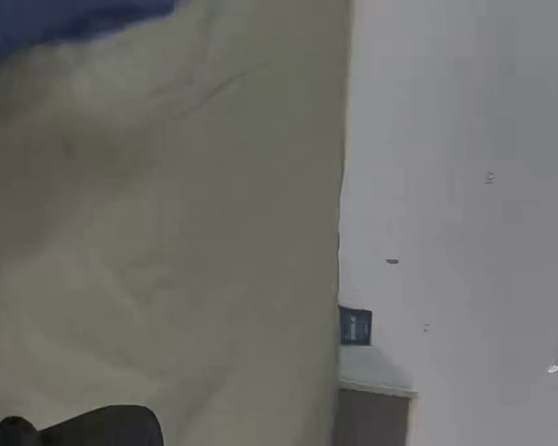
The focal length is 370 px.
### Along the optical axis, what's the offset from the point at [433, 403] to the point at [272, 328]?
Approximately -0.73 meters.

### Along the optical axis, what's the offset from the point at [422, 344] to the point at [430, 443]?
Approximately 0.20 meters.

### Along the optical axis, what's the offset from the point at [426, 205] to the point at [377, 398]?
Approximately 0.21 meters.

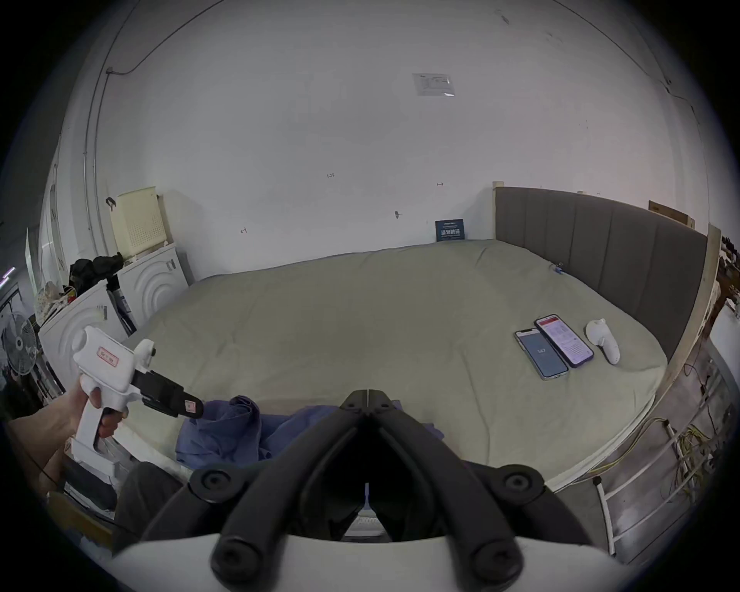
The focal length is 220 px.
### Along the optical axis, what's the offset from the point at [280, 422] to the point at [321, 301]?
Approximately 0.42 meters.

